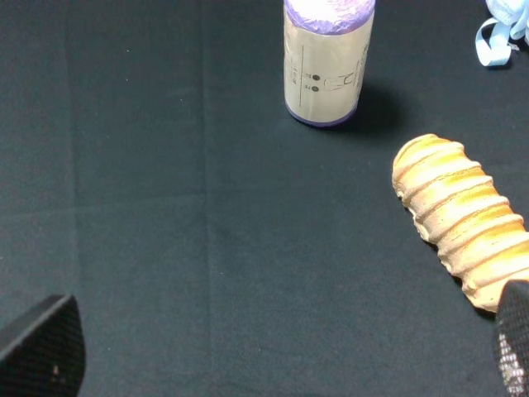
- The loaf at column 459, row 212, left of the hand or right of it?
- Aligning the TCP with the loaf at column 459, row 212 requires a shift to the right.
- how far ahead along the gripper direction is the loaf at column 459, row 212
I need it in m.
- Looking down the gripper's axis, the fingertips are behind the loaf at column 459, row 212 by 0.214 meters.
